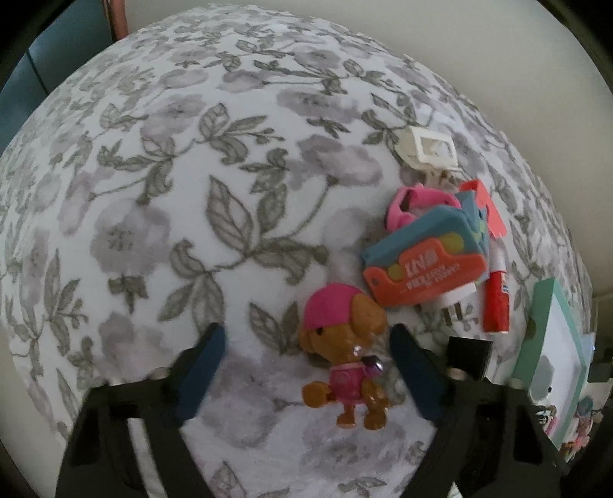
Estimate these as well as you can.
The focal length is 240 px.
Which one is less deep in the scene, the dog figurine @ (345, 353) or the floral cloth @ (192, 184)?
the dog figurine
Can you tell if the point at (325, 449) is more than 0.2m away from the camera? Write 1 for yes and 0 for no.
0
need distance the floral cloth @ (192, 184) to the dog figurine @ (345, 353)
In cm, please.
about 14.2cm
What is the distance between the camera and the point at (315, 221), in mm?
about 149mm
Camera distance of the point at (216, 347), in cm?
about 9.6cm
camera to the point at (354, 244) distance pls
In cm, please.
about 14.9cm
